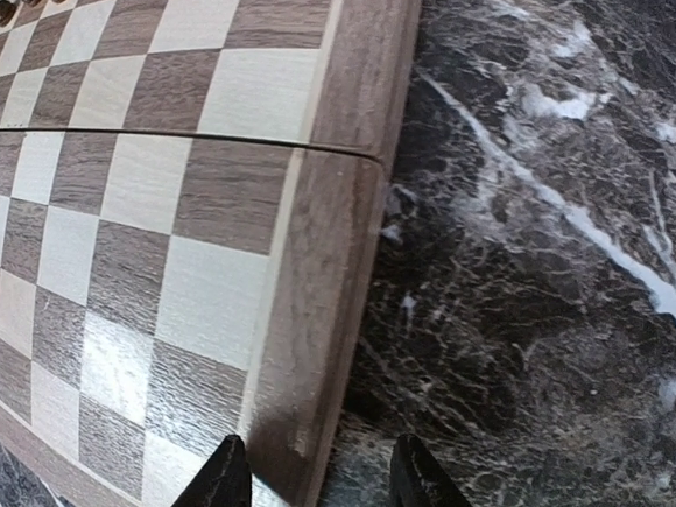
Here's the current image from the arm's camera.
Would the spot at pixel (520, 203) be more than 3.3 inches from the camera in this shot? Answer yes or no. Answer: yes
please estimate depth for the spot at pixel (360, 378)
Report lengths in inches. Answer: 4.6 inches
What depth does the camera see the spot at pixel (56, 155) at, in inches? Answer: 4.7 inches
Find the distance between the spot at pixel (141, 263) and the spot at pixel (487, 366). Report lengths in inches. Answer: 4.1 inches
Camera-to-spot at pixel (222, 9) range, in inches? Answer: 4.2 inches
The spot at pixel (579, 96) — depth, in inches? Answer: 4.1 inches
